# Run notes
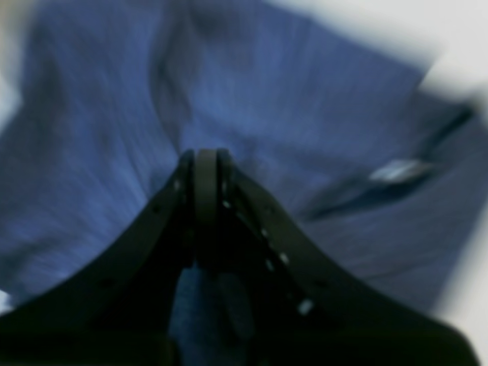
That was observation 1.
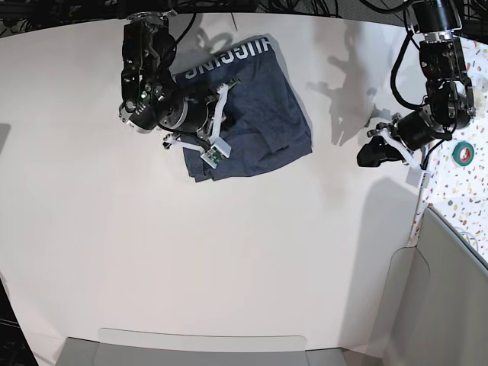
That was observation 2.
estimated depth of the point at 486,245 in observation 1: 5.0 inches.
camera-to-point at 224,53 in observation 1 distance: 6.0 inches.
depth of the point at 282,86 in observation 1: 5.9 inches.
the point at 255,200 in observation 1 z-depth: 3.3 inches.
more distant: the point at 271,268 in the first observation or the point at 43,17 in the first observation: The point at 43,17 in the first observation.
